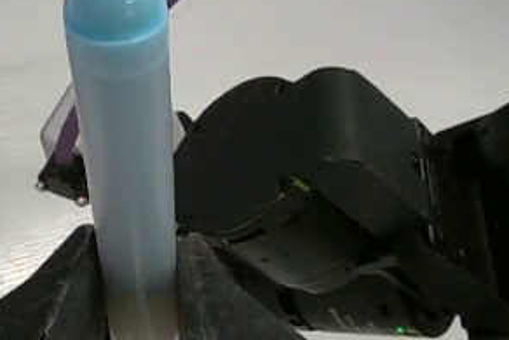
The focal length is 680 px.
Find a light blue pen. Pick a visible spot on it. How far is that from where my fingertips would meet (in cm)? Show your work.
Where the fingertips would meet: at (142, 243), depth ≈ 14.9 cm
Light blue pen: at (115, 9), depth ≈ 8.5 cm
Forward = object depth − fingertip depth = 8.5 − 14.9 = -6.4 cm
Right of the fingertips ≈ -0.1 cm
Down from the fingertips ≈ -3.6 cm
Straight-line distance = √(forward² + right² + down²) = √((-6.4)² + (-0.1)² + (-3.6)²) = 7.3 cm
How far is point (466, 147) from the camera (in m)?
0.242
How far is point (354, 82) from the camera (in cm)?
21.0
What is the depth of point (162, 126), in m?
0.102
